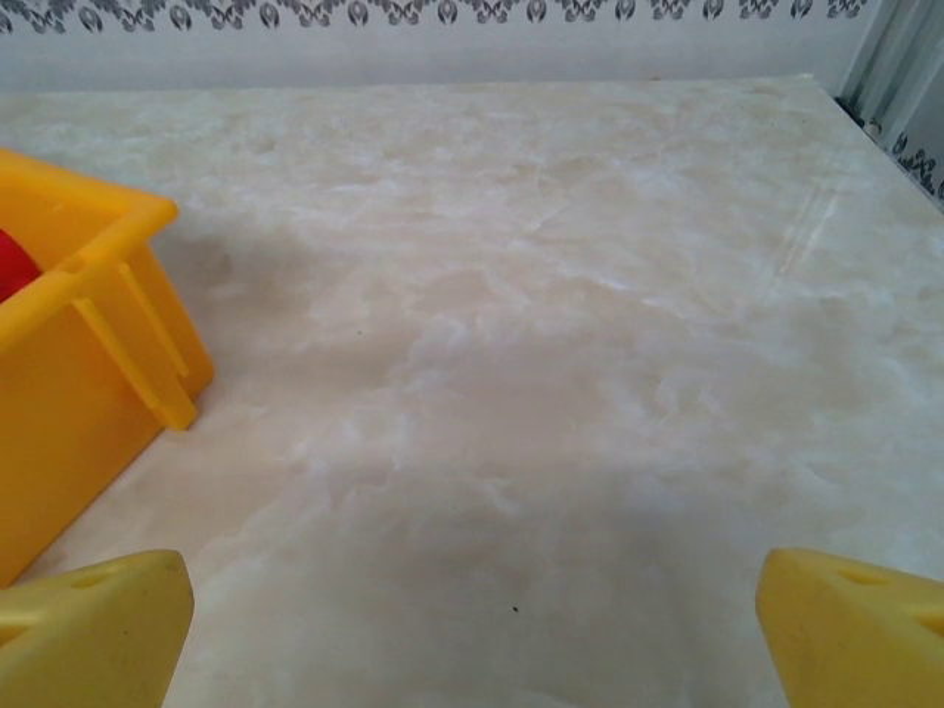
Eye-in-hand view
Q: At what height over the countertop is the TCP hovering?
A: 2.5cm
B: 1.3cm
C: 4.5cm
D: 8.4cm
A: D
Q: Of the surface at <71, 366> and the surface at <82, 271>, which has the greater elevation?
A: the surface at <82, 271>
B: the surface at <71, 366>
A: A
